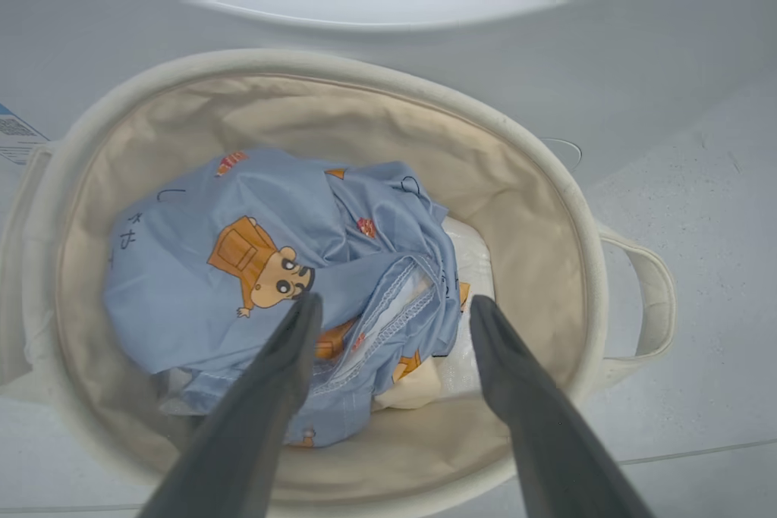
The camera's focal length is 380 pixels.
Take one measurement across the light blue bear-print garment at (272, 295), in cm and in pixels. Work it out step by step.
Actual size ≈ 19.7 cm
Opposite edges: (106, 278), (459, 315)
Size in pixels = √((459 − 106)² + (315 − 278)²) = 355 px
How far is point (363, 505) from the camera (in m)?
0.183
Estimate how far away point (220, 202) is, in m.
0.175
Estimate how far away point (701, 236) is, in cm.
51.0
